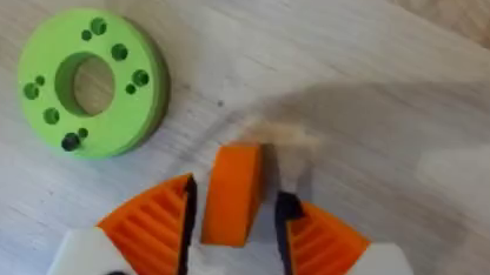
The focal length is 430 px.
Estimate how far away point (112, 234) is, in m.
0.167
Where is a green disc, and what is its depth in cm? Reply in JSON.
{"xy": [85, 33], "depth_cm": 25.1}
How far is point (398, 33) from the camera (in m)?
0.242
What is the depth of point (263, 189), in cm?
26.3
